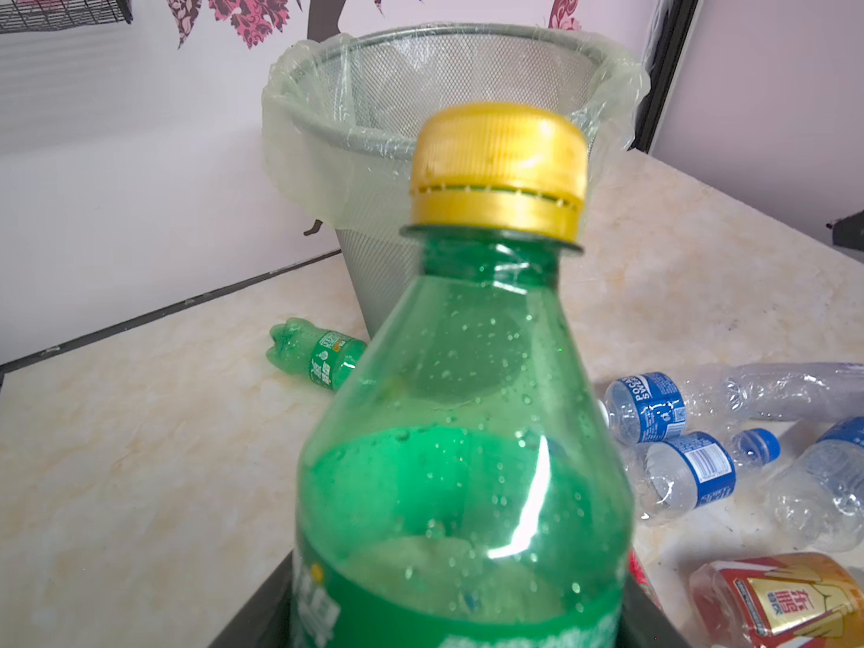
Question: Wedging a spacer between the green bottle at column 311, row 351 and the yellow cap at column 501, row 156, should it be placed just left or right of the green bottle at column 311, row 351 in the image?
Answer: right

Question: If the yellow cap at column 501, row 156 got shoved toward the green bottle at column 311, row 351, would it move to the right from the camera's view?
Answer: no

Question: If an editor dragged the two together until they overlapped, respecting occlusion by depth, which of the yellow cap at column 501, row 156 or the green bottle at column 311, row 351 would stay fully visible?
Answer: the yellow cap

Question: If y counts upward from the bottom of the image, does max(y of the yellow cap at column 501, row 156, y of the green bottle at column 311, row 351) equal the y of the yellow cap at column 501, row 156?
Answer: yes

